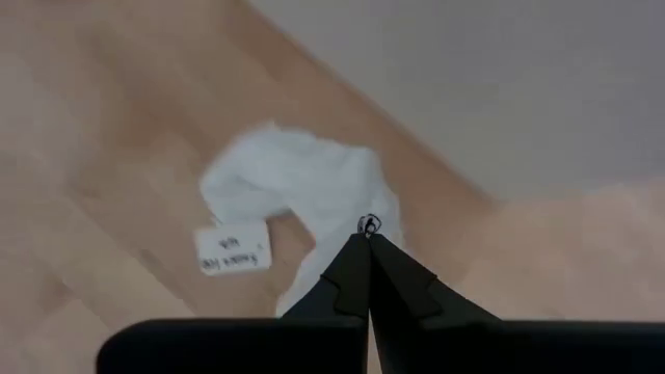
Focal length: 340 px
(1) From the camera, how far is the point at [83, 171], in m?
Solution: 0.247 meters
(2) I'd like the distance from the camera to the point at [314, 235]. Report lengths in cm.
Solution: 24.8 centimeters
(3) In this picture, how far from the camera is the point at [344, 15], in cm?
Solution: 21.5 centimeters
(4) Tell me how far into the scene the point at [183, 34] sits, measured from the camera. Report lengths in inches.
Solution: 11.1 inches
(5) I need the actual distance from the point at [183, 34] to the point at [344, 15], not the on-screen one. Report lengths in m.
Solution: 0.150 meters
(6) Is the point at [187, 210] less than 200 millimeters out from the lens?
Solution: no
